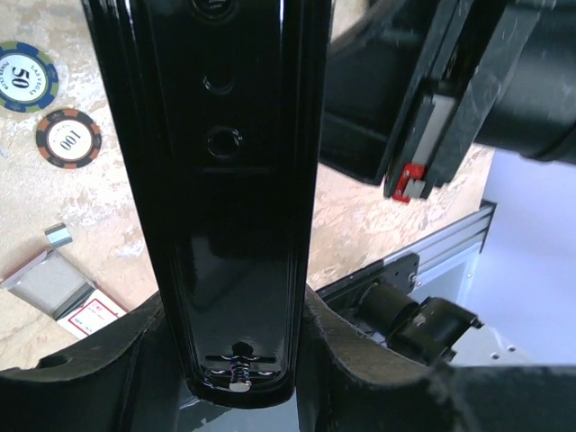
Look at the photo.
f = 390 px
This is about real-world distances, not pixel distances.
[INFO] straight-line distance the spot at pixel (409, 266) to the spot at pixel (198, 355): 50.9 cm.
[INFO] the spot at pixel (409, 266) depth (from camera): 57.6 cm.
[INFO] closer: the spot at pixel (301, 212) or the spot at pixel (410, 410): The spot at pixel (410, 410).
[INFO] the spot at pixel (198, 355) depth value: 11.0 cm.
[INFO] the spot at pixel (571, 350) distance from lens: 64.1 cm.
